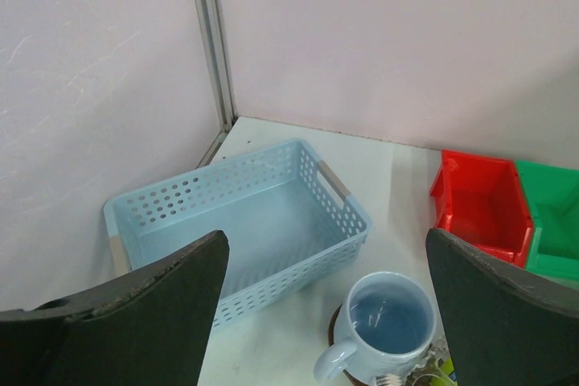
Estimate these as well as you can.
Seen from the camera, the light blue mug at x=385, y=325 lies at a depth of 16.4in.
Relative to the end effector, the light blue mug at x=385, y=325 falls on the right.
